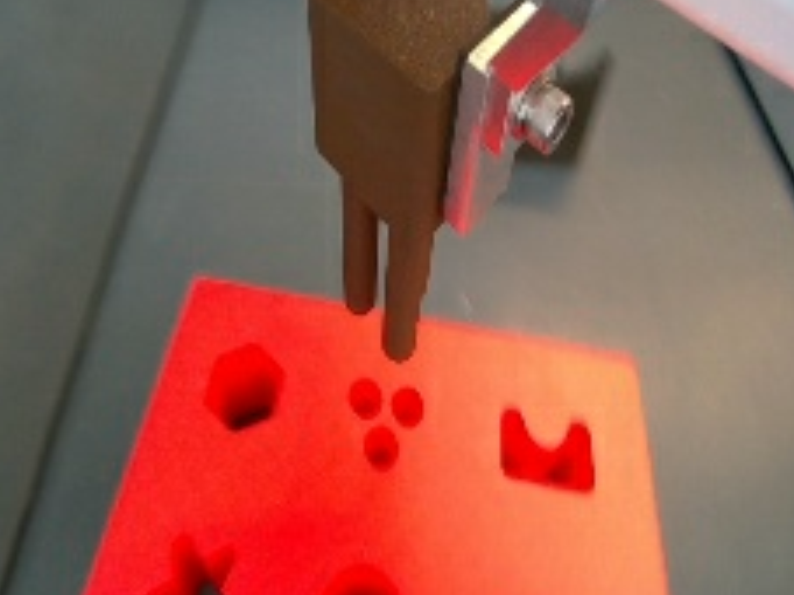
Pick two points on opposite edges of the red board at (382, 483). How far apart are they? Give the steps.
Physical span ≈ 23.3 cm
Edge pixels: (124, 483), (652, 483)
Span in the image = 652 - 124 = 528 px
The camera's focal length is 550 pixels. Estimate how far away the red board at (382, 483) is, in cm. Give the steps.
Distance from the camera = focal length · physical span / span in the image = 550 · 23.3 / 528 = 24.3 cm
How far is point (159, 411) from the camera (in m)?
0.252
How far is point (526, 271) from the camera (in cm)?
36.6
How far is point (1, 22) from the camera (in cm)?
33.6
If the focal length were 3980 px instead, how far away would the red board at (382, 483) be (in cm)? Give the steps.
Distance from the camera = focal length · physical span / span in the image = 3980 · 23.3 / 528 = 175.6 cm
